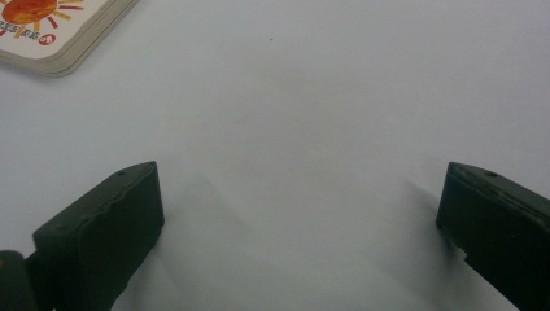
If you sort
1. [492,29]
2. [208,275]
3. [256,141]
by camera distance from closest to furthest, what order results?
1. [208,275]
2. [256,141]
3. [492,29]

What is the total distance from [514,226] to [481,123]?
0.069 metres

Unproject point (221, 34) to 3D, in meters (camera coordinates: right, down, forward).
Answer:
(-0.026, -0.059, 0.136)

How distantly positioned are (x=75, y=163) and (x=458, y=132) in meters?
0.148

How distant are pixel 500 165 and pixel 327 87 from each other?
72 mm

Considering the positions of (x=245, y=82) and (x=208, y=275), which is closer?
(x=208, y=275)

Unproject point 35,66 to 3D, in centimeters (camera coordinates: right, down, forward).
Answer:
(-10.1, -3.7, 11.8)

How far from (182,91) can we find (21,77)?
0.073 m

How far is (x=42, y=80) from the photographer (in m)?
0.123

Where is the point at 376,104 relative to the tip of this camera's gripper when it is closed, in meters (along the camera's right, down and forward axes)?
(0.034, -0.028, 0.005)

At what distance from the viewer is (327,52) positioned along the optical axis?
0.131m

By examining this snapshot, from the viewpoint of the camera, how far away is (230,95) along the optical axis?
0.391 ft

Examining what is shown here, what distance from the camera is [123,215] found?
6.4 centimetres

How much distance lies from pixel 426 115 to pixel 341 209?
0.181ft

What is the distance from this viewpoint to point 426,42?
0.134 metres

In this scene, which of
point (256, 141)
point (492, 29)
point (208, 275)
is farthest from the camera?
point (492, 29)

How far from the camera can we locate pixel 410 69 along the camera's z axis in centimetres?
12.6

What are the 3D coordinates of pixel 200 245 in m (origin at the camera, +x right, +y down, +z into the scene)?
(-0.024, 0.029, 0.091)

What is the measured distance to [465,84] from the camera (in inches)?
4.82

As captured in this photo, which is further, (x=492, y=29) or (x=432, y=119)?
(x=492, y=29)

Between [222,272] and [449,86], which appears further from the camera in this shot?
[449,86]

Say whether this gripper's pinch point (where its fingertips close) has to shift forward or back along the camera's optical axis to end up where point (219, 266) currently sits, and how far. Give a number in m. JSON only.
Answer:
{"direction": "back", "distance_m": 0.024}

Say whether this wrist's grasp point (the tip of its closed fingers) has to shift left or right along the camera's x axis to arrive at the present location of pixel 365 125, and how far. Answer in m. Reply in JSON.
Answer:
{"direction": "right", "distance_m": 0.027}

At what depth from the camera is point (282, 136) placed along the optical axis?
0.361 ft

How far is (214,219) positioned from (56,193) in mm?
58

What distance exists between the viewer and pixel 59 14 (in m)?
0.126

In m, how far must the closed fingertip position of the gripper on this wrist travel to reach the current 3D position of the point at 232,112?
0.035
